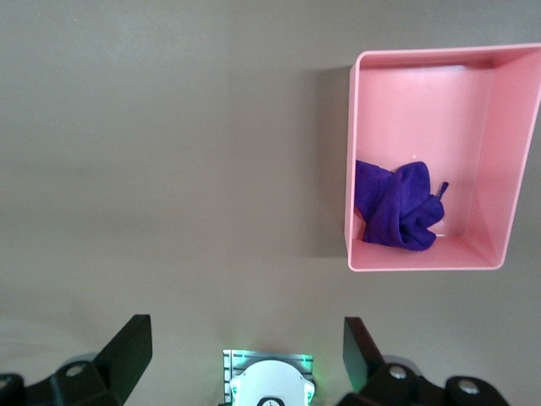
Camera distance of pixel (109, 168)?
~23.2 in
Camera distance of pixel (278, 177)?
~22.8 in
Camera distance of pixel (407, 244)?
~21.6 in
Camera distance of pixel (221, 266)?
~25.5 in
Camera distance of pixel (485, 115)?
~20.7 in
Camera distance of pixel (303, 333)?
~27.3 in
